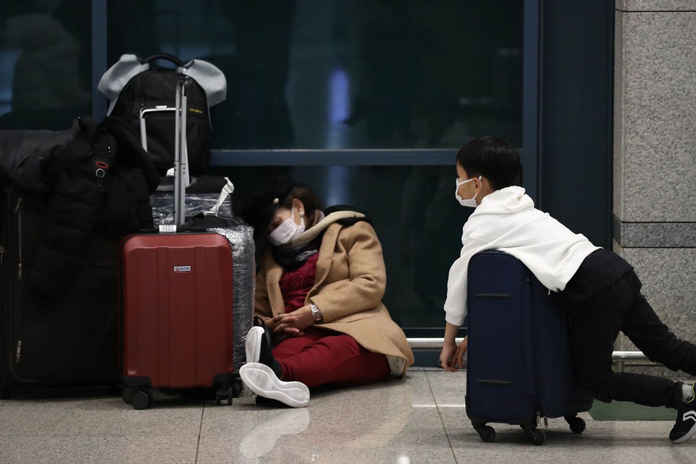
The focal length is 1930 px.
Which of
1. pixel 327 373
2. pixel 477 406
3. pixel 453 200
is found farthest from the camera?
pixel 453 200

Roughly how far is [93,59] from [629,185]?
251 cm

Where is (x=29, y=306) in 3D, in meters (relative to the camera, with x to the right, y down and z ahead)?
(-1.27, 0.30, 7.69)

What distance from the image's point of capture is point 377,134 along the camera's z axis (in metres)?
9.30

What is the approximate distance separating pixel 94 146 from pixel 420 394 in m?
1.71

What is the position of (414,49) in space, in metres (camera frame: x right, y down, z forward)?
(0.32, -0.87, 9.26)

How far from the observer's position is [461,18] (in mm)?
9203

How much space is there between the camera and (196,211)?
8.37 m

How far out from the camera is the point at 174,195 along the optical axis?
25.8 feet

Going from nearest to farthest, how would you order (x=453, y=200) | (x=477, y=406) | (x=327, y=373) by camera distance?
(x=477, y=406)
(x=327, y=373)
(x=453, y=200)

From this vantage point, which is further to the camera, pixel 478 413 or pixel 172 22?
pixel 172 22

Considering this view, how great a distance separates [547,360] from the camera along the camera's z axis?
640cm

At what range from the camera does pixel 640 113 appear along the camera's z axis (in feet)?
28.6

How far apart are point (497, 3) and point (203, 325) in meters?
2.60

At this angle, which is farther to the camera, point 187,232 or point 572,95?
point 572,95

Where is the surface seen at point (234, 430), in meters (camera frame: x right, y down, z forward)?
(-0.40, 0.71, 6.88)

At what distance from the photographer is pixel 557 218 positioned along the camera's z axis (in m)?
9.27

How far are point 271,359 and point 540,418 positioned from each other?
111 cm

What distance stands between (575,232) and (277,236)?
1.55 meters

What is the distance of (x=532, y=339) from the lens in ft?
21.0

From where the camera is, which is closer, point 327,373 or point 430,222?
point 327,373

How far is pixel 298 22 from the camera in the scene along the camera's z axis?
9195mm

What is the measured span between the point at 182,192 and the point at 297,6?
5.64 feet
